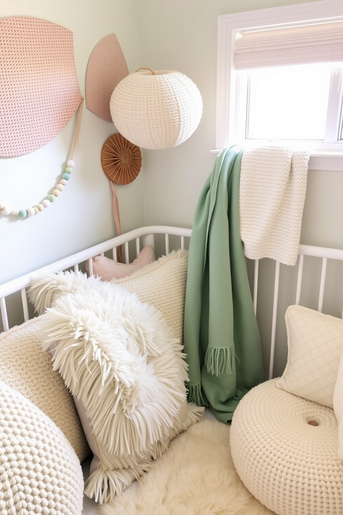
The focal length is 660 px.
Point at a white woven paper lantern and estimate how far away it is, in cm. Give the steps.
Pixel: (156, 108)
Edges: (109, 107), (202, 109)
Size in the image = sqrt((202 - 109)^2 + (109 - 107)^2) = 93 px
True size: about 30.2 cm
Depth = focal length * true size / size in the image = 660 * 30.2 / 93 = 214.3 cm
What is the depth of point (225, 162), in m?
2.198
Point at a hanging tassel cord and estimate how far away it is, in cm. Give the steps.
Pixel: (117, 220)
Edges: (110, 180), (121, 261)
Size in the image = sqrt((121 - 110)^2 + (261 - 180)^2) = 82 px
True size: about 30.8 cm
Depth = focal length * true size / size in the image = 660 * 30.8 / 82 = 247.9 cm
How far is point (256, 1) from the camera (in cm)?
218.7
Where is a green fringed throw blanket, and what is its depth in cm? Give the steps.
Pixel: (220, 298)
Edges: (220, 152), (224, 422)
Size in the image = sqrt((224 - 220)^2 + (422 - 152)^2) = 270 px
True size: about 92.0 cm
Depth = focal length * true size / size in the image = 660 * 92.0 / 270 = 224.9 cm
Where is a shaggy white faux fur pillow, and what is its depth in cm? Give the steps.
Pixel: (117, 374)
Edges: (80, 273), (149, 464)
Size in the image = sqrt((149 - 80)^2 + (464 - 273)^2) = 203 px
True size: about 58.9 cm
Depth = focal length * true size / size in the image = 660 * 58.9 / 203 = 191.5 cm
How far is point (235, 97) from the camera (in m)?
2.357
